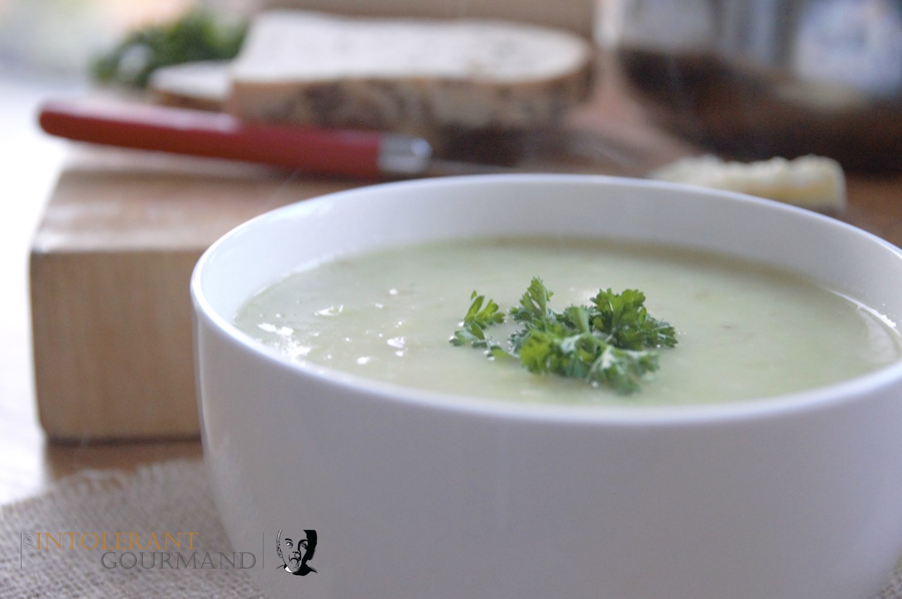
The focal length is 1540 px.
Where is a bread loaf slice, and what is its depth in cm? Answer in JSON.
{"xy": [407, 73], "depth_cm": 47.6}
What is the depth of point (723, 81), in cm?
43.8
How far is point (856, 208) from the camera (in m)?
0.422
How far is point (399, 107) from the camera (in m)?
0.480
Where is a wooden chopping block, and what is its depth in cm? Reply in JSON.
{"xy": [133, 284], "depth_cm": 38.6}
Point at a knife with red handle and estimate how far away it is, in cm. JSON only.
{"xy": [237, 140], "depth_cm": 45.5}
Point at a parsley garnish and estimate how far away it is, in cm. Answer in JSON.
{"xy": [575, 337], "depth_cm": 29.4}
